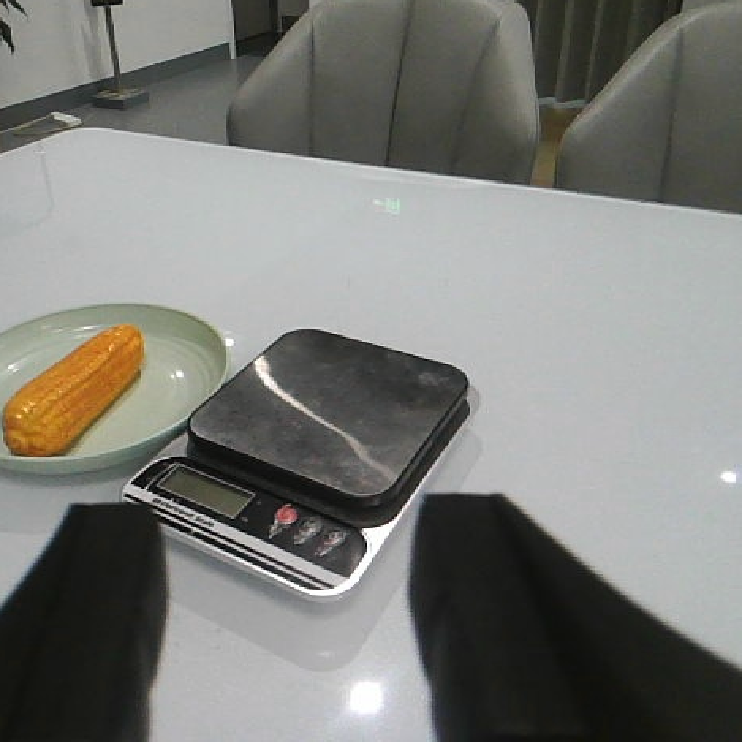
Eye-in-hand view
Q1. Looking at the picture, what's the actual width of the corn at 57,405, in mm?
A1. 44

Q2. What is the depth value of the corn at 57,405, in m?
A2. 0.488

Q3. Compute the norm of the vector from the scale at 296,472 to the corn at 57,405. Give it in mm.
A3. 164

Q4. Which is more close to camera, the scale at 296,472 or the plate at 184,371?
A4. scale

